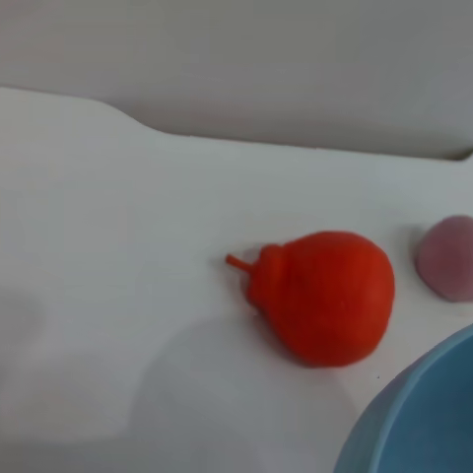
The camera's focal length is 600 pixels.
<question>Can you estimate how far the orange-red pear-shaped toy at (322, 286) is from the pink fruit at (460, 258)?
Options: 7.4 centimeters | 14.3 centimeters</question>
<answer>14.3 centimeters</answer>
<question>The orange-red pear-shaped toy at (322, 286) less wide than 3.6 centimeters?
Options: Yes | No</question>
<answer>No</answer>
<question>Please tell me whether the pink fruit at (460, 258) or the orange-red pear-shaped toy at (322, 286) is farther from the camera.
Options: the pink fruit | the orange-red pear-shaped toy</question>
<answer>the pink fruit</answer>
